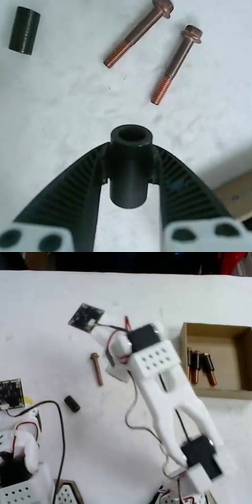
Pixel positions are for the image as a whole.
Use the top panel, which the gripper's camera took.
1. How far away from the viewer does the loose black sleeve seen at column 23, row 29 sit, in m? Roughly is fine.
0.20 meters
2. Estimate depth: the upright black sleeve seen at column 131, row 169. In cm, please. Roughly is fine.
12 centimeters
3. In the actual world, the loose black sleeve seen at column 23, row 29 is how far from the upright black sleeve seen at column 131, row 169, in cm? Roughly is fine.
14 centimeters
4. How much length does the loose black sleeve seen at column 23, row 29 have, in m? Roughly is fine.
0.03 meters
